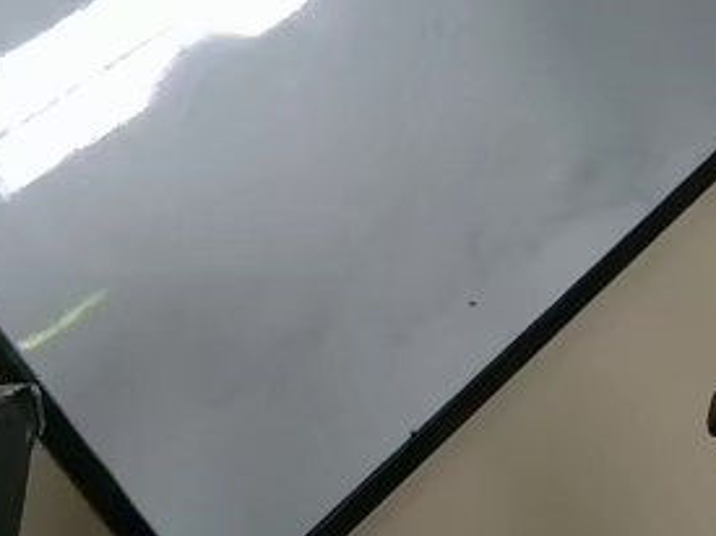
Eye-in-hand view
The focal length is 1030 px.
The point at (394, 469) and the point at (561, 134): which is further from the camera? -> point at (561, 134)
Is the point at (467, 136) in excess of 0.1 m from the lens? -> Yes
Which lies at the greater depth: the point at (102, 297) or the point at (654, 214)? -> point at (654, 214)
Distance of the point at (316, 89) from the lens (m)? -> 0.169
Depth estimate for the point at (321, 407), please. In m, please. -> 0.159
